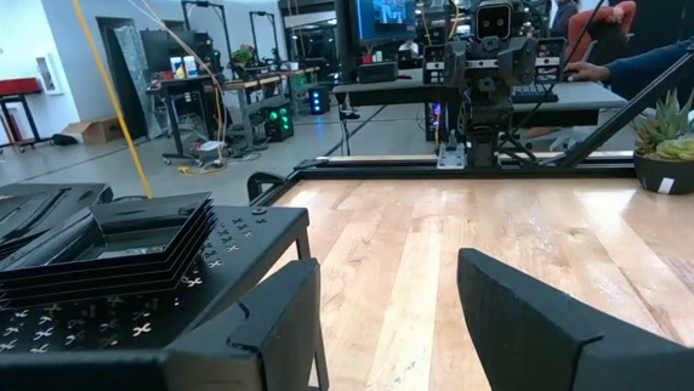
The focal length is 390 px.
**Question:** Next: depth of point x=322, y=114 minus depth of point x=208, y=56. In metres, please.
**Answer:** Something like 1.54 m.

**Question:** how far away is point x=322, y=114 from point x=277, y=247
In metres, please.
**Answer:** My estimate is 5.90 m.

**Question:** how much further is point x=155, y=181 than point x=367, y=62 from the cam
In metres, please.
**Answer:** 2.69 m, approximately.

